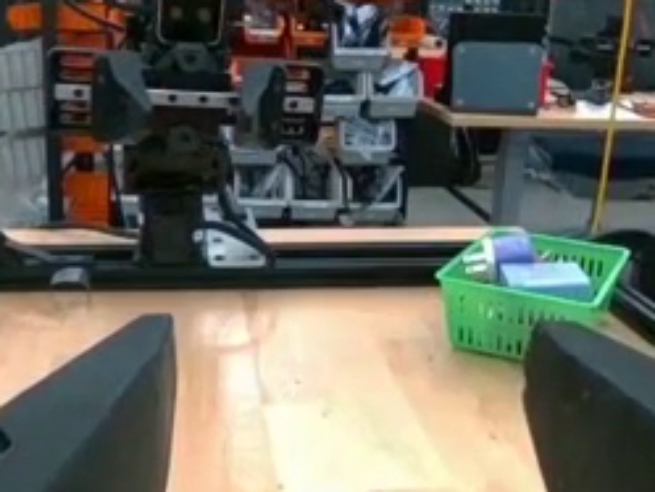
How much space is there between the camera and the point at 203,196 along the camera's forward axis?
28.89 inches

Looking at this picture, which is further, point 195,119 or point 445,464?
point 195,119

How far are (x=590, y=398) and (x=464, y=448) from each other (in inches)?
16.85

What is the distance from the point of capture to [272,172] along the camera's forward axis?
2.400 m

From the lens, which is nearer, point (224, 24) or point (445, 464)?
point (445, 464)

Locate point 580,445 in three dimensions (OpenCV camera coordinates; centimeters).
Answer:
(2.6, 2.1, 9.3)

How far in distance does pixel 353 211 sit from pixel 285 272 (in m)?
1.706

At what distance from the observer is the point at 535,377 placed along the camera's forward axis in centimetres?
10.4

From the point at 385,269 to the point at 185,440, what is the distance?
1.016ft

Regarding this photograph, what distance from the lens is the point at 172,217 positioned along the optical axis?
2.360 feet

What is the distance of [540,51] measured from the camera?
2.291m

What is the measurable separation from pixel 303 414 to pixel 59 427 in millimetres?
470

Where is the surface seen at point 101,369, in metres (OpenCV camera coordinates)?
(-0.023, 0.013, 0.086)

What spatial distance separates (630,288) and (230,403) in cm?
37.6

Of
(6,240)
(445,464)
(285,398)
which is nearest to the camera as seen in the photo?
(445,464)

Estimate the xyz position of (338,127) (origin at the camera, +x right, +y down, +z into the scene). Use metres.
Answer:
(0.024, -0.332, 2.380)

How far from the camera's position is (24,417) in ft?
0.243

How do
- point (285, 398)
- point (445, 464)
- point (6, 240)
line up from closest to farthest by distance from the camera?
point (445, 464), point (285, 398), point (6, 240)

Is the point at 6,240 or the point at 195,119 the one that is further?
the point at 6,240

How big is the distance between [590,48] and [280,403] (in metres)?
2.694

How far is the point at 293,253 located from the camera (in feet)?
2.602

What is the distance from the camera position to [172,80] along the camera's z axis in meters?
0.548

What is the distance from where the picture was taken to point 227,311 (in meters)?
0.689
